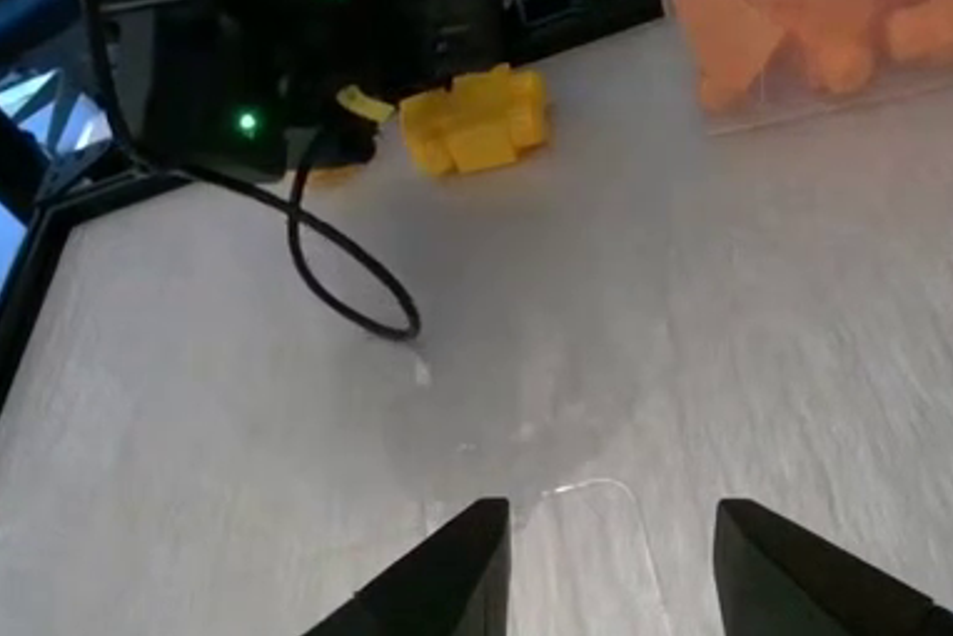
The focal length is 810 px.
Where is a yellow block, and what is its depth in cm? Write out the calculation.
Location: (475, 120)
Edge pixels: (405, 141), (544, 104)
Apparent size = √((544 - 405)² + (141 - 104)²) = 144 px
Actual size ≈ 8.9 cm
Distance = focal length · actual size / apparent size = 810 · 8.9 / 144 = 50.1 cm
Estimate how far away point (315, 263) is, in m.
0.506
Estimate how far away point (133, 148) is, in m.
0.316
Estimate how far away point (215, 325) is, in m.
0.500
